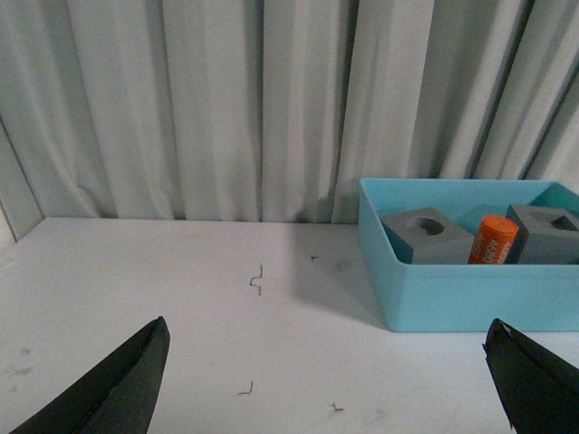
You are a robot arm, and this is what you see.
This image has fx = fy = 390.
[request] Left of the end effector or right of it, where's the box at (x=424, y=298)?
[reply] Should be right.
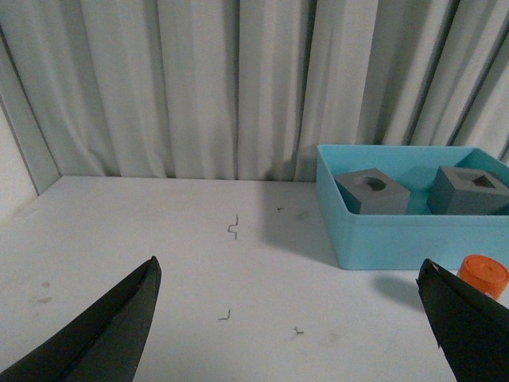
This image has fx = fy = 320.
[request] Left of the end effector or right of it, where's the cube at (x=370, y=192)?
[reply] Should be right.
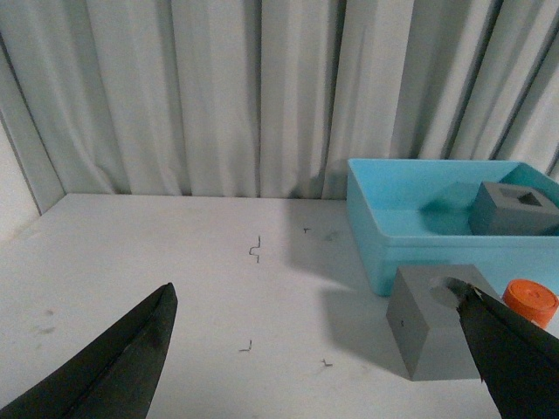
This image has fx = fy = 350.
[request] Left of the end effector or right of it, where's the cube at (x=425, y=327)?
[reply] Should be right.
